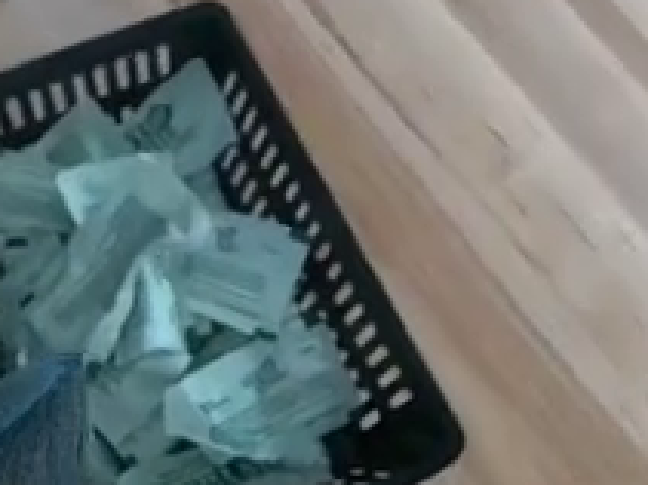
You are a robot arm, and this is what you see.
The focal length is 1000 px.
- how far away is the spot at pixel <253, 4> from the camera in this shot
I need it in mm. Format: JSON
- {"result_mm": 372}
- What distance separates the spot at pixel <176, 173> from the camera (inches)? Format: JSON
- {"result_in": 11.9}
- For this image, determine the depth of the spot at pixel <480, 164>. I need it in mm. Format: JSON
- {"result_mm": 367}
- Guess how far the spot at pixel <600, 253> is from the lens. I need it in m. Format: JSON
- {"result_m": 0.363}
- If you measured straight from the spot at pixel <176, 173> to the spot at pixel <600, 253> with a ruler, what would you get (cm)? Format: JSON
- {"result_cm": 15.8}
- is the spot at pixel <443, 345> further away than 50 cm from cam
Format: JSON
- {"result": false}
